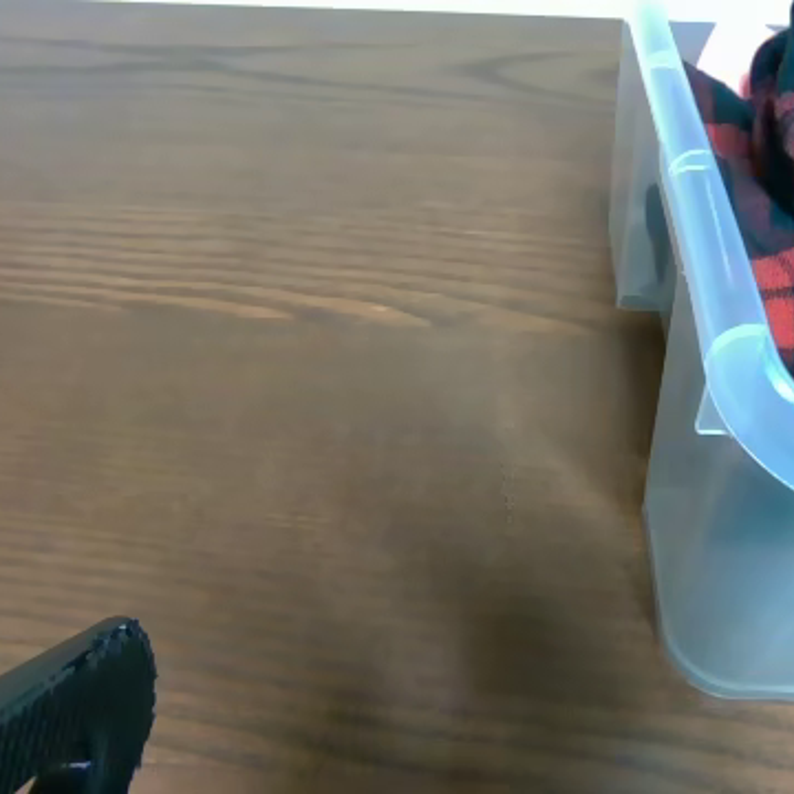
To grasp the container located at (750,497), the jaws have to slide right.
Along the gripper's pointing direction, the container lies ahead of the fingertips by 49 millimeters.
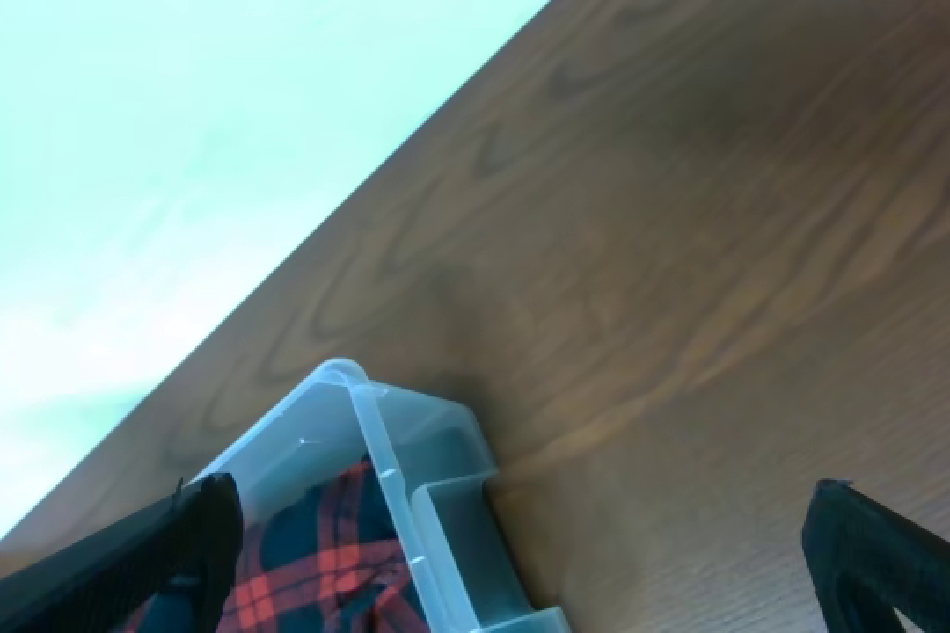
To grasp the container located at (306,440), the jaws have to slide left.
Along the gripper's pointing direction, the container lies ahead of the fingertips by 272 millimeters.
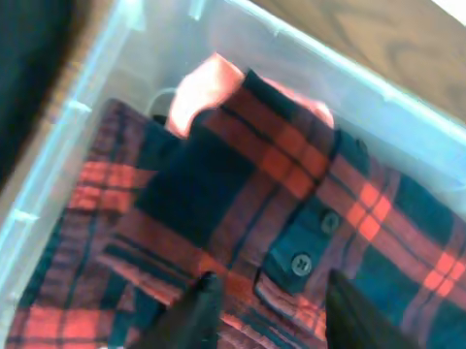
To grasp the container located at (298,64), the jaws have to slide right.
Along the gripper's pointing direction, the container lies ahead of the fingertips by 142 millimeters.
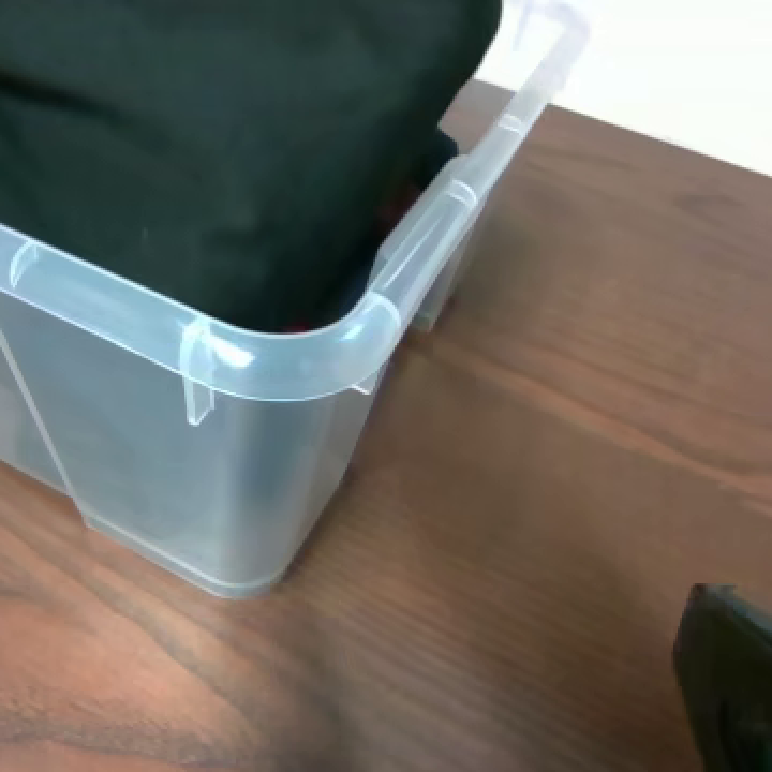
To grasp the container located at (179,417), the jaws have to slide left.
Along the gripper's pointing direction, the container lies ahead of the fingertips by 72 millimeters.
